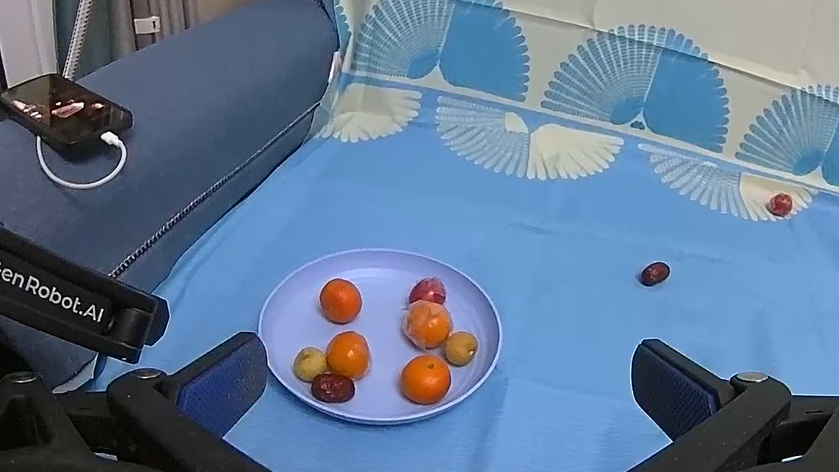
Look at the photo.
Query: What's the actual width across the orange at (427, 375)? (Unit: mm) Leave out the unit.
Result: 37
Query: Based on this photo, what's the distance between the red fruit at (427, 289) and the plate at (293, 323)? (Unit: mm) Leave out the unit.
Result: 120
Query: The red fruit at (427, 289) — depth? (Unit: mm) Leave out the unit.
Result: 489
